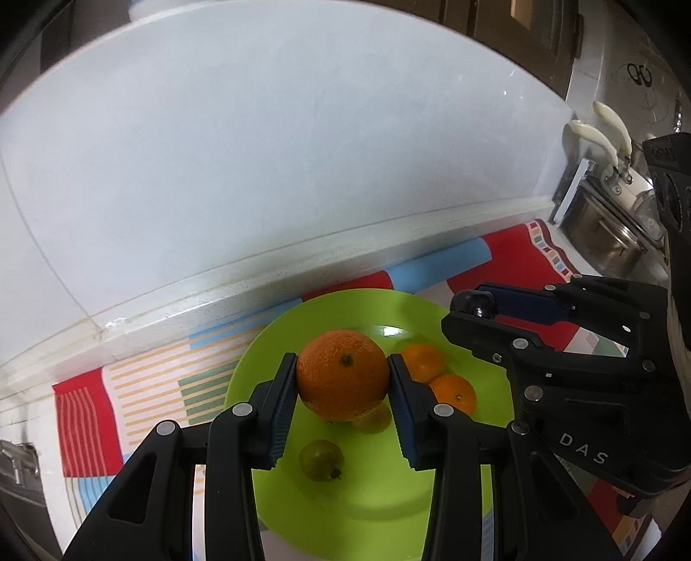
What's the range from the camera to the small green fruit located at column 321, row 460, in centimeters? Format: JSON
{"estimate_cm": 13.5}
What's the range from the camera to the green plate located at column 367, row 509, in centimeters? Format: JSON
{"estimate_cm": 13.0}
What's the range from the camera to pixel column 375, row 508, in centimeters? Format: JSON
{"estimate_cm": 13.2}
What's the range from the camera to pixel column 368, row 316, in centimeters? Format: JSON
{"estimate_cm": 22.2}
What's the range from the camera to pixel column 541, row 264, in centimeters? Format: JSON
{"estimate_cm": 31.1}
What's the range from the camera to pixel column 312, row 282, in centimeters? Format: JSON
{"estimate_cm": 22.6}
